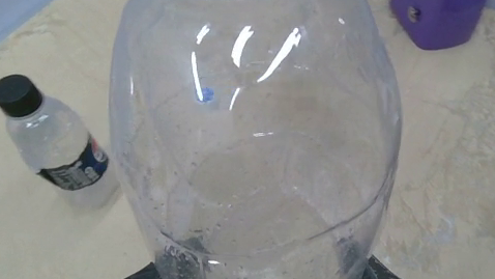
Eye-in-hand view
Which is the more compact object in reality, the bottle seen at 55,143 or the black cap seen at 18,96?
black cap
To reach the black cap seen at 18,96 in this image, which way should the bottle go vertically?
up
